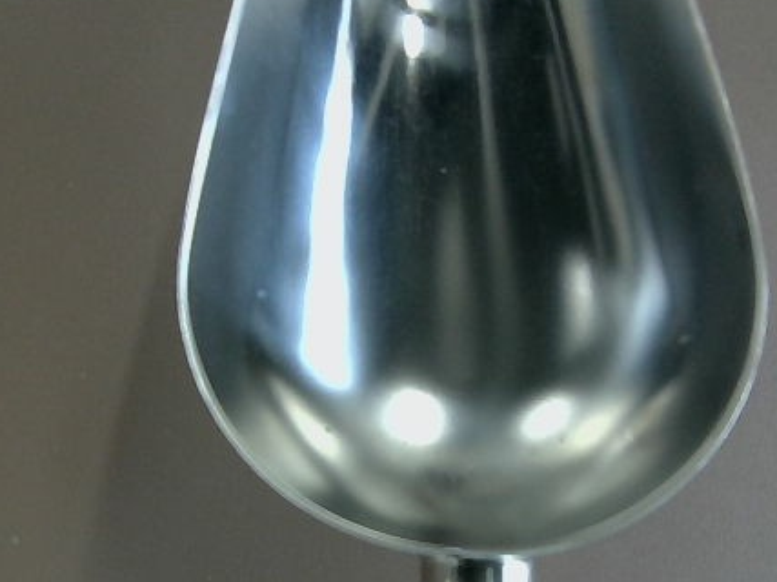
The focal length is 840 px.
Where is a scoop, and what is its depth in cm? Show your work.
Location: (470, 268)
Endpoints: (202, 394), (745, 394)
Span in the image = 745 − 202 = 543 px
Physical span ≈ 9.6 cm
Distance from the camera = focal length × physical span ÷ span in the image = 840 × 9.6 ÷ 543 = 14.9 cm
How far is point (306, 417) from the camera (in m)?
0.129
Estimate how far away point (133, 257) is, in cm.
23.4
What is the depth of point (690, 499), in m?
0.241
